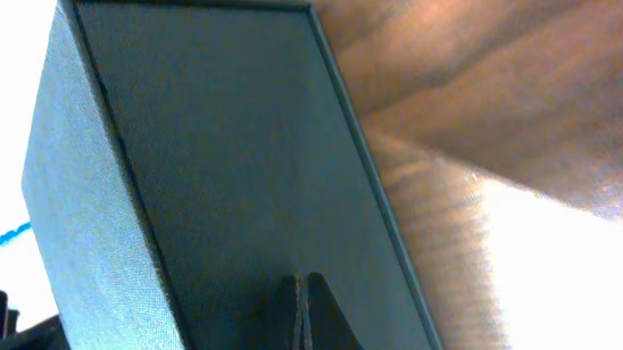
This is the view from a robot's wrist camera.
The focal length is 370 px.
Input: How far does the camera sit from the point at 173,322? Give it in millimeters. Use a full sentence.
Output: Measured from the camera, the point at 173,322 is 79 mm away.
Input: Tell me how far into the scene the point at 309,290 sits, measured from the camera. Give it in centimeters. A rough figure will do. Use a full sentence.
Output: From the viewpoint of this photo, the point at 309,290 is 8 cm away.
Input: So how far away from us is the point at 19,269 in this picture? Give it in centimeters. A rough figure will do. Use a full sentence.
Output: The depth of the point at 19,269 is 97 cm.
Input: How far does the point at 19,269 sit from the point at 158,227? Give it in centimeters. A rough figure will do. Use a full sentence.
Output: The vector from the point at 158,227 to the point at 19,269 has a length of 119 cm.
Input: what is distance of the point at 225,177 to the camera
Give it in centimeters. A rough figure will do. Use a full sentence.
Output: The distance from the camera to the point at 225,177 is 9 cm.
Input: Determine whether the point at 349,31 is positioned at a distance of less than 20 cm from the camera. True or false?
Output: true
